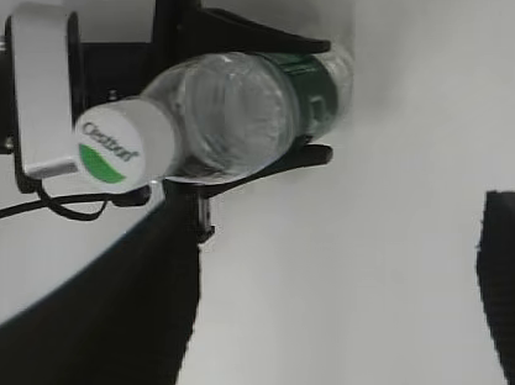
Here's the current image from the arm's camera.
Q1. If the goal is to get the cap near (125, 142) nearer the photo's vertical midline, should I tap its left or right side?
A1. left

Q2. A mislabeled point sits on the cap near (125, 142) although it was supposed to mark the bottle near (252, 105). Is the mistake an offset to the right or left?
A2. left

